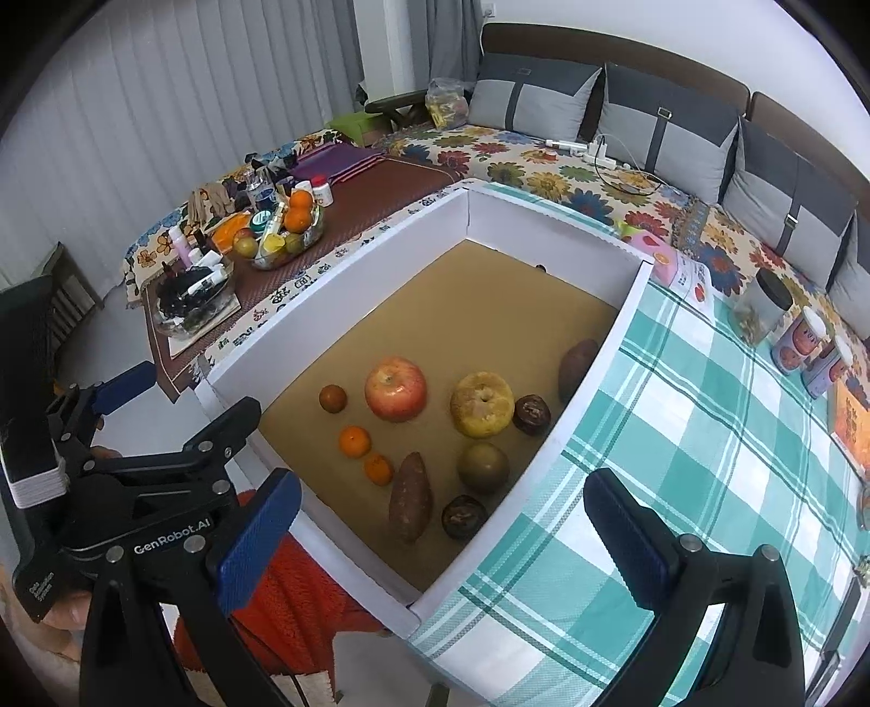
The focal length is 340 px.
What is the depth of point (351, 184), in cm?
89.5
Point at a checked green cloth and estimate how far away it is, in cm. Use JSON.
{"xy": [707, 435], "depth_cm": 32.0}
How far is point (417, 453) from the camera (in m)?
0.329
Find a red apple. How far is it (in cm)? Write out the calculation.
Pixel: (396, 389)
Edge pixels: (396, 357), (396, 422)
Apparent size = 422 − 357 = 65 px
Physical size ≈ 6.8 cm
Distance from the camera = focal length × physical size ÷ apparent size = 340 × 6.8 ÷ 65 = 35.6 cm
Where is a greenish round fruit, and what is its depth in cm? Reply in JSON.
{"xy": [483, 466], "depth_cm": 29.2}
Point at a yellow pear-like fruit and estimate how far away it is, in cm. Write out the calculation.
Pixel: (482, 404)
Edge pixels: (482, 371), (482, 438)
Apparent size = 438 − 371 = 67 px
Physical size ≈ 6.6 cm
Distance from the camera = focal length × physical size ÷ apparent size = 340 × 6.6 ÷ 67 = 33.5 cm
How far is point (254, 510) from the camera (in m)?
0.082
